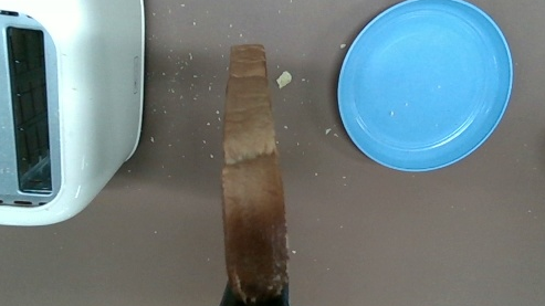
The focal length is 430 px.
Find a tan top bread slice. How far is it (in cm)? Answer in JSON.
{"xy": [253, 196], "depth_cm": 13.0}
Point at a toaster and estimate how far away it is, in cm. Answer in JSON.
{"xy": [37, 16], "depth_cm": 29.1}
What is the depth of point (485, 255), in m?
0.577
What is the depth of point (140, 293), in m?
0.556
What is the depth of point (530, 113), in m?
0.518
